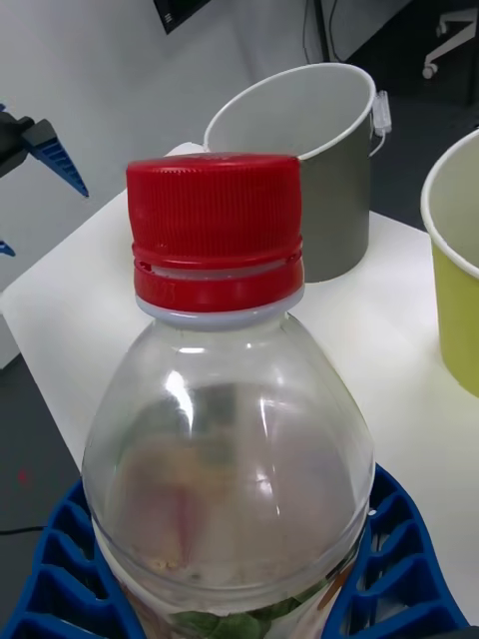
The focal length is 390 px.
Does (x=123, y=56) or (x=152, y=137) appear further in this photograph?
(x=152, y=137)

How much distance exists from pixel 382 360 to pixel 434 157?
61.72 inches

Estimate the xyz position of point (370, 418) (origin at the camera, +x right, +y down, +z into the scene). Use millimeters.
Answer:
(160, 113, 462)

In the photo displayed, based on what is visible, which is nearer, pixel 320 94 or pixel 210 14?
pixel 320 94

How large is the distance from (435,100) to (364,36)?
84.0 centimetres

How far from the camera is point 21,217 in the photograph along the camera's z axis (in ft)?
5.338

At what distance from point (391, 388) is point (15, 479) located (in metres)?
1.572

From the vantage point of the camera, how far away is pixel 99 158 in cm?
172.6

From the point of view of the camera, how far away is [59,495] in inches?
55.49

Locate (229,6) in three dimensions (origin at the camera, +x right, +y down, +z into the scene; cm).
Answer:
(-2.9, -143.9, 176.3)

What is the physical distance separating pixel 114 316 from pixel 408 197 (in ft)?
4.540

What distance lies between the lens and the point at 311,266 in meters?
0.569

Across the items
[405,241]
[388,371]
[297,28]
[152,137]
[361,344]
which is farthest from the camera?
[297,28]

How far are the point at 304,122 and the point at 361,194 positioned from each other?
159mm

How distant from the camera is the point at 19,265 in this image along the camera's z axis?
171.4cm

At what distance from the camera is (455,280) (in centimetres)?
30.0

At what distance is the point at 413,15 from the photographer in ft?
8.040

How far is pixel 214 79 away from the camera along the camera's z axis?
1.897 m

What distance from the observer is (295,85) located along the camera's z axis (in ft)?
1.739

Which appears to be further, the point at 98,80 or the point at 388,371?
the point at 98,80

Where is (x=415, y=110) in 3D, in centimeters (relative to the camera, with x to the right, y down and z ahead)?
(89.1, -105.2, 192.0)

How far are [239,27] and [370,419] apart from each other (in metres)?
2.059

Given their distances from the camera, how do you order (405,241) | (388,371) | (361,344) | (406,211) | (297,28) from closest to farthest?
(388,371) → (361,344) → (405,241) → (406,211) → (297,28)
